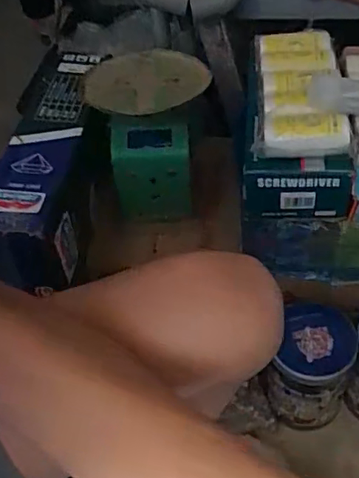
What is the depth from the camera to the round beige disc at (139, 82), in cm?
69.8
